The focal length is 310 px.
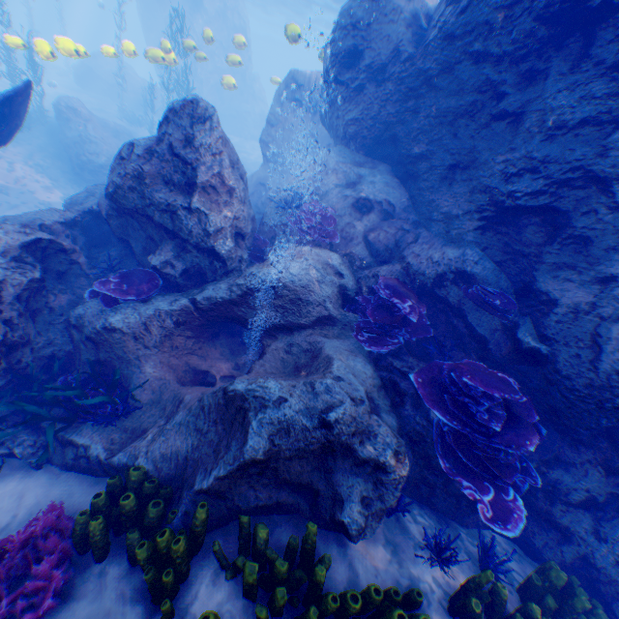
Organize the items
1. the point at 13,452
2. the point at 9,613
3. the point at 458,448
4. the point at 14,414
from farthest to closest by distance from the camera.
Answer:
1. the point at 14,414
2. the point at 13,452
3. the point at 458,448
4. the point at 9,613

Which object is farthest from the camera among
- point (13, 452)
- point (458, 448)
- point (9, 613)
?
point (13, 452)

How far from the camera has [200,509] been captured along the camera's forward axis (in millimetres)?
3396

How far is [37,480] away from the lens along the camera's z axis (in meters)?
4.68

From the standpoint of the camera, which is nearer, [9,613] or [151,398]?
[9,613]

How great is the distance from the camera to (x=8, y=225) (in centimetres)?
530

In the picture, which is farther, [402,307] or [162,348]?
[162,348]

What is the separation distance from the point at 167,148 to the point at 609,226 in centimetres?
729

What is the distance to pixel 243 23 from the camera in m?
30.1

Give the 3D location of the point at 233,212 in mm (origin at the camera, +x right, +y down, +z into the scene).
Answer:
(-1521, -1947, 6199)

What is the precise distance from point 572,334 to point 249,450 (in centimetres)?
486

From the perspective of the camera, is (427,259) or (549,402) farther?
(427,259)

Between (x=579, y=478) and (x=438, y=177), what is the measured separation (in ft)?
19.8

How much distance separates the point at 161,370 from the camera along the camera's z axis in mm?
5703

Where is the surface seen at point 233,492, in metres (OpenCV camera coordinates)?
(-0.91, 2.20, 3.72)

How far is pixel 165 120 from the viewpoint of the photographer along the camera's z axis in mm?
5625

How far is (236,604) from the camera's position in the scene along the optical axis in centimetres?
311

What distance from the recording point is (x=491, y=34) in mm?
5328

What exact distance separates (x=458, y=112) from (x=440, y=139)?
22.6 inches

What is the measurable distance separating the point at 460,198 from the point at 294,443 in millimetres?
5677

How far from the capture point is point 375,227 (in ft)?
24.4

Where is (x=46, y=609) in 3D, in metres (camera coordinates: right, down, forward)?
(-2.65, 3.03, 3.12)

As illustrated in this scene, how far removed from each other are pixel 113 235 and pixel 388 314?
6.80 meters
